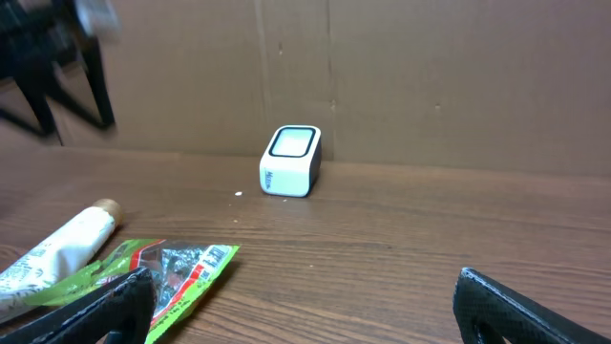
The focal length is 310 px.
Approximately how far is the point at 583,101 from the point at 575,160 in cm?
10.1

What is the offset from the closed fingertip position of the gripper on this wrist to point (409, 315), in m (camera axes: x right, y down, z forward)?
(0.105, 0.108, 0.208)

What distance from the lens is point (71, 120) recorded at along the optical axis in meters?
0.89

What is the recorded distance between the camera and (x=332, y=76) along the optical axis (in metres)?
0.60

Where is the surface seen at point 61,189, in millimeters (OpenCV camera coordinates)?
(-499, 39, 634)

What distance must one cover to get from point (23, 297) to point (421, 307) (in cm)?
41.1

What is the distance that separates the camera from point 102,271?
0.35 metres

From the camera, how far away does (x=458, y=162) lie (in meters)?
0.59

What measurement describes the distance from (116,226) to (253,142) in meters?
0.33

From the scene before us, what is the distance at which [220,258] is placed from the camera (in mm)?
359

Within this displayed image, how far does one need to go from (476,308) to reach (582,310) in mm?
322

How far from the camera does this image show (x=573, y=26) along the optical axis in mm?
462

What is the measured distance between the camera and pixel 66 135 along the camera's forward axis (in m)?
0.92

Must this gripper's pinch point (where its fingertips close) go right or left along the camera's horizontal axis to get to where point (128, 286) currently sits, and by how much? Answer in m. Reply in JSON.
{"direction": "left", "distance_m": 0.046}

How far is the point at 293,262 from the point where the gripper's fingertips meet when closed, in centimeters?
30.2

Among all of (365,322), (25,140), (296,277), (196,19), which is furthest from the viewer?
(25,140)

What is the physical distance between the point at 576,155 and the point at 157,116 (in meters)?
0.88

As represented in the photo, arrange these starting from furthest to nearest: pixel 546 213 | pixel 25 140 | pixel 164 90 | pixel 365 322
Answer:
pixel 25 140 > pixel 164 90 > pixel 546 213 > pixel 365 322

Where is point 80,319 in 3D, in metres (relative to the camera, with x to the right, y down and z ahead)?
(-0.047, 0.031, 0.065)

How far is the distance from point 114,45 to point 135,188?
37.6 centimetres

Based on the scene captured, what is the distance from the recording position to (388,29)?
21.33 inches

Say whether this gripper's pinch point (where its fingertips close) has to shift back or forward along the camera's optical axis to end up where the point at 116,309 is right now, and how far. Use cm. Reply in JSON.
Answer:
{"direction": "back", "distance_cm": 1.9}

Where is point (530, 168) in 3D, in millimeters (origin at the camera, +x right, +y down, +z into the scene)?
(414, -4, 558)

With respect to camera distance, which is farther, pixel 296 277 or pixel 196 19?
pixel 196 19

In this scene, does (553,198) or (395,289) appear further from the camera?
(553,198)

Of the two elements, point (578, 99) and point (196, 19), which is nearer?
point (578, 99)

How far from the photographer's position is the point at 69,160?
802 mm
